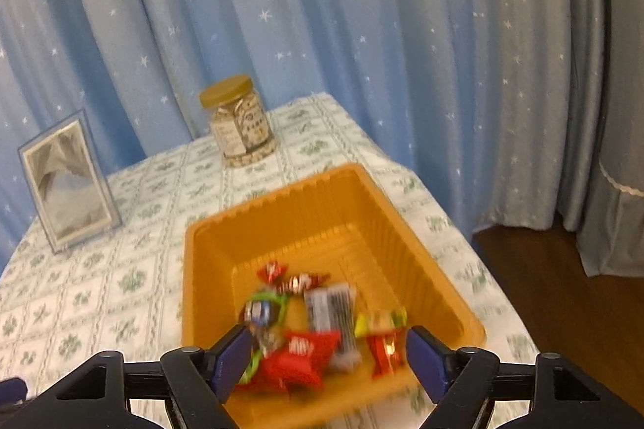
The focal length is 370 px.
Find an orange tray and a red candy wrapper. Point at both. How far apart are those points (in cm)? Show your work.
Orange tray: at (330, 222), depth ≈ 42.9 cm
Red candy wrapper: at (298, 284), depth ≈ 35.5 cm
Difference in the image plane ≈ 7.2 cm
Depth difference = 42.9 − 35.5 = 7.4 cm
Distance = √(difference in the image plane² + depth difference²) = √(7.2² + 7.4²) = 10.3 cm
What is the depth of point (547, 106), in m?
0.96
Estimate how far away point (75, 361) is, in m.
0.37
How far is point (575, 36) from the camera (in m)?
0.80
